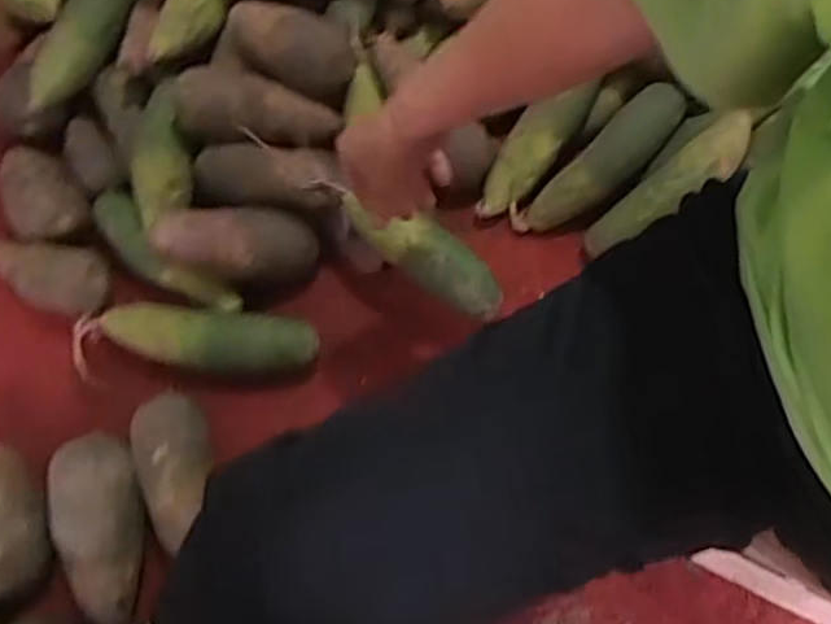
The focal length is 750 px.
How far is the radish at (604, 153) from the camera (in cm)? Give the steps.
Edge pixels: (534, 232), (680, 90)
Real span ≈ 21.3 cm
Span in pixels = sqrt((680 - 534)^2 + (232 - 90)^2) = 204 px
Distance from the camera = focal length * real span / span in pixels = 750 * 21.3 / 204 = 78.3 cm
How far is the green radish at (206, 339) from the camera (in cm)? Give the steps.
Edge pixels: (94, 325), (320, 348)
Real span ≈ 21.9 cm
Span in pixels = sqrt((320 - 94)^2 + (348 - 325)^2) = 227 px
Distance from the camera = focal length * real span / span in pixels = 750 * 21.9 / 227 = 72.4 cm
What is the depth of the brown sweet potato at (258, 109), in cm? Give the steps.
Edge pixels: (177, 111), (338, 113)
Real span ≈ 16.4 cm
Span in pixels = sqrt((338 - 177)^2 + (113 - 111)^2) = 161 px
Distance from the camera = focal length * real span / span in pixels = 750 * 16.4 / 161 = 76.4 cm
